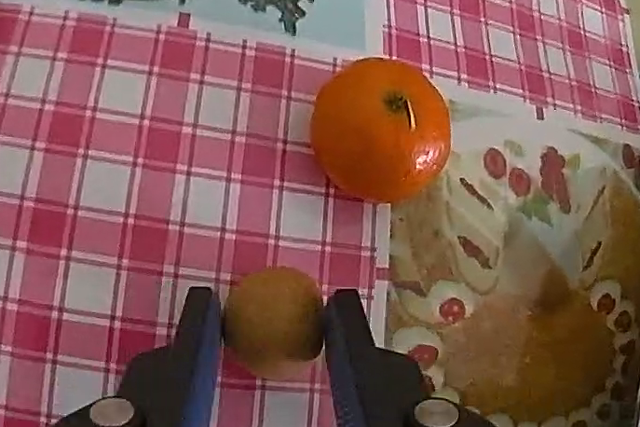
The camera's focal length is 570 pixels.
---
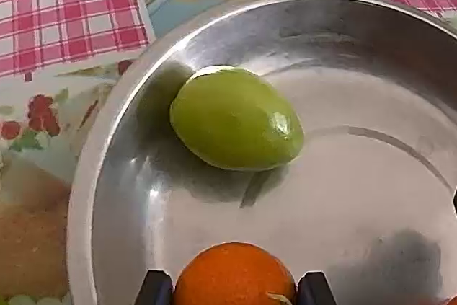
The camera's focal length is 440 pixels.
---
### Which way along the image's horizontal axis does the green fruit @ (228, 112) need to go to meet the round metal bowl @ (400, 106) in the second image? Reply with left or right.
right

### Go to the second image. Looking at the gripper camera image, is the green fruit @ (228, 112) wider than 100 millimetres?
no

